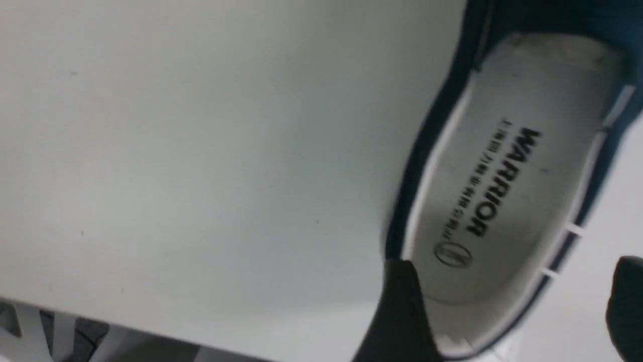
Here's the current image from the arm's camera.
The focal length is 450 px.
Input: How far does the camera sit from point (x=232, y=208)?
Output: 24.4 centimeters
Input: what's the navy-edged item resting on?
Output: a white tabletop
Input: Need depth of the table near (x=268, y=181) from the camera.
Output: 23.6 centimeters
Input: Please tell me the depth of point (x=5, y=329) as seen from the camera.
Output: 29.8 centimeters
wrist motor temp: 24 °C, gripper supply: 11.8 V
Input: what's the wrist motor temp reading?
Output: 24 °C
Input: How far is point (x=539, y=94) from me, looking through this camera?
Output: 17.1 centimeters
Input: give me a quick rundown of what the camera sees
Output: A navy shoe with a pale printed insole sits on a plain white surface, seen from above. Dark gripper fingers show at the bottom and right edges. Some pale strips are visible past the surface's edge at the bottom left.
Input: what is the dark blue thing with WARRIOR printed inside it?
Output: It's a shoe, with the brand name on its insole.
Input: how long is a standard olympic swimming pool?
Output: 50 metres
